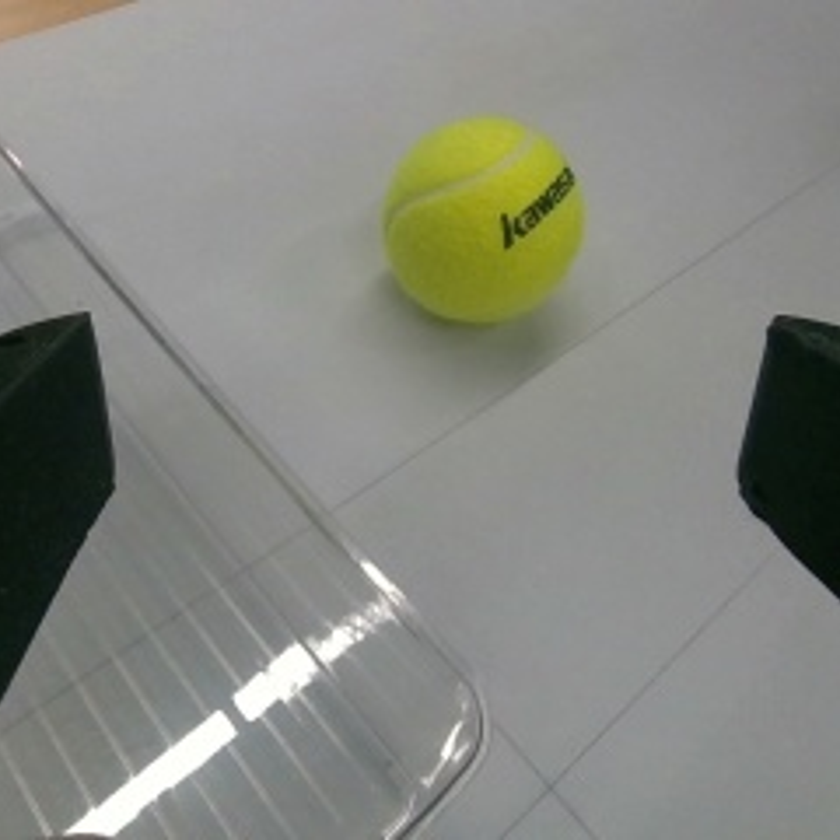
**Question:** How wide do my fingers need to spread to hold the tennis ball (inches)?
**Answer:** About 2.4 inches

